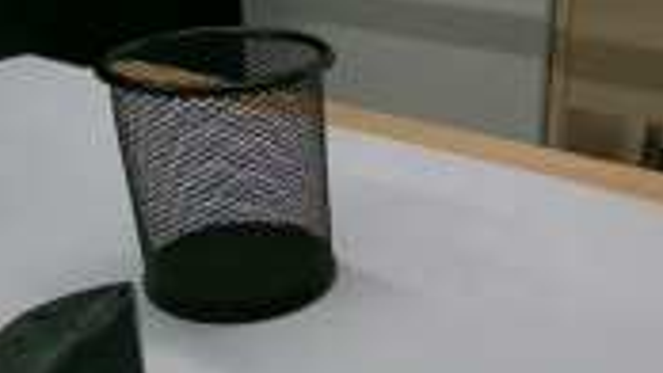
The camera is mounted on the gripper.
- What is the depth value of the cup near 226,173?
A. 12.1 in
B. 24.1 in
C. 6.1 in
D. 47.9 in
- A. 12.1 in
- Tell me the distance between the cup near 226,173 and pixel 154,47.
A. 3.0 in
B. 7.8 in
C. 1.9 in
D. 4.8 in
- A. 3.0 in
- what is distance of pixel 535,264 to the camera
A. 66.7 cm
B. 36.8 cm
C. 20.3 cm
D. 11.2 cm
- B. 36.8 cm
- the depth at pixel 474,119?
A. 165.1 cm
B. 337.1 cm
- A. 165.1 cm
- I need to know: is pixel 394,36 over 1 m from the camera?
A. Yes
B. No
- A. Yes
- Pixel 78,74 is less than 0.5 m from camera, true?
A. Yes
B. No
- B. No
